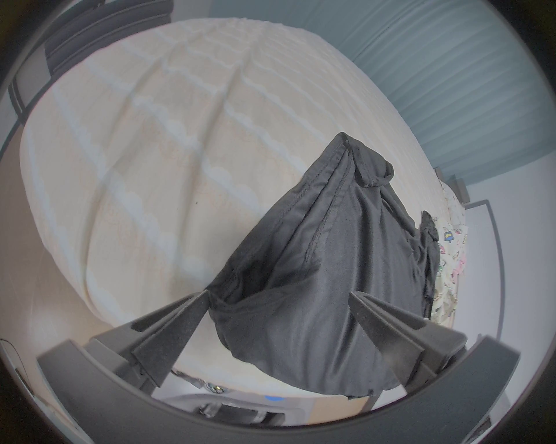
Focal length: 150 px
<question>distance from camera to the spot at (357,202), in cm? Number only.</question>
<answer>19.9</answer>
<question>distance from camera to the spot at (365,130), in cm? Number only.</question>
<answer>28.9</answer>
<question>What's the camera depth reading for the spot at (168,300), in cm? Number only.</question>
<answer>8.9</answer>
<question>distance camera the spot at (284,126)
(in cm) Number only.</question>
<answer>17.7</answer>
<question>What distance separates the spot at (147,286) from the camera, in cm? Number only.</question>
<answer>8.6</answer>
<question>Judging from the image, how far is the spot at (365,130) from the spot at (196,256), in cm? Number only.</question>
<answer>40.6</answer>
